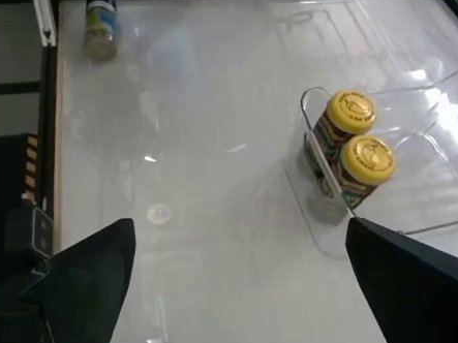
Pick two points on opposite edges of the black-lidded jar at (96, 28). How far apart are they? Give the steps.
Real span ≈ 4.1 cm
Edge pixels: (86, 28), (116, 28)
Span in pixels = 116 - 86 = 30 px
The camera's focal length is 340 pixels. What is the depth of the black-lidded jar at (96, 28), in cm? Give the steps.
Distance from the camera = focal length · real span / span in pixels = 340 · 4.1 / 30 = 46.5 cm
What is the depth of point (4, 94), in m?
1.500
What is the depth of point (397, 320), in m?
0.086
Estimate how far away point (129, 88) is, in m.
0.472
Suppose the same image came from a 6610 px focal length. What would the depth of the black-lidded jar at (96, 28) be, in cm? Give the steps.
Distance from the camera = focal length · real span / span in pixels = 6610 · 4.1 / 30 = 903.4 cm
